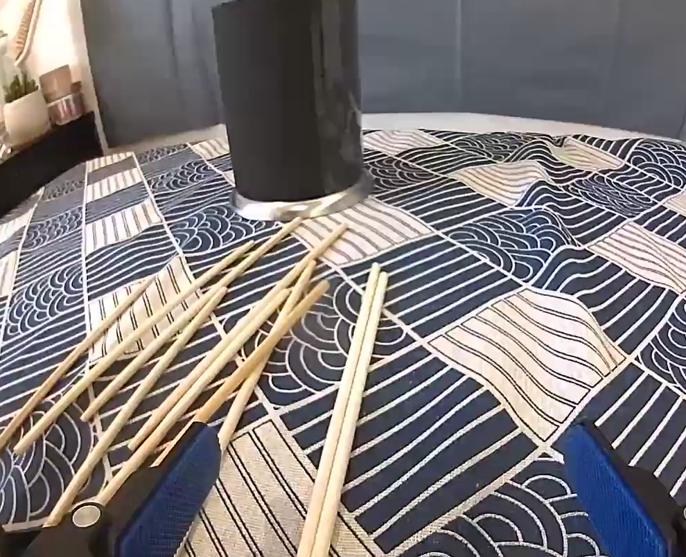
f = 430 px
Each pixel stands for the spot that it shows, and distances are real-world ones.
Measured point to point, the spot at pixel x=180, y=29 and the spot at pixel x=461, y=41 are 39.1 cm apart.
From the lens, the spot at pixel x=180, y=29 is about 51.0 cm away.
The image puts the spot at pixel x=30, y=366 at a depth of 19.4 cm.
The spot at pixel x=461, y=41 sits 46.4 cm from the camera.
In the real scene, the spot at pixel x=116, y=161 and the spot at pixel x=619, y=134 are separated by 69.2 cm, point to point.
